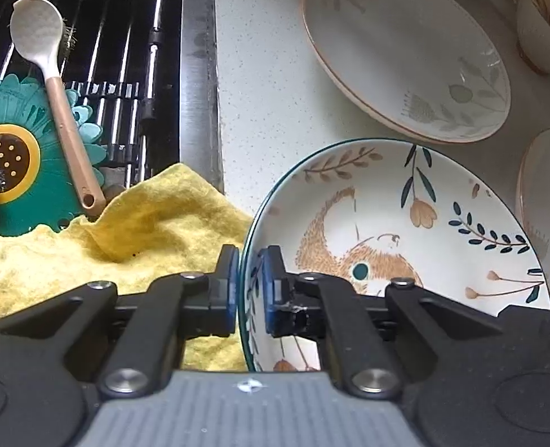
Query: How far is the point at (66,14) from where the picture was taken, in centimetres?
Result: About 34.7 cm.
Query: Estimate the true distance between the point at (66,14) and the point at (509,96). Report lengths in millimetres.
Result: About 418 mm.
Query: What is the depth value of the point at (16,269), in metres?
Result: About 0.187 m.
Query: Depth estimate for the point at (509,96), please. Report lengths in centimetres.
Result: About 29.0 cm.
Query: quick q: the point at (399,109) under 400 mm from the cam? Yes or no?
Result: Yes.
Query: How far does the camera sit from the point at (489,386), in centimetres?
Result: About 5.9 cm.
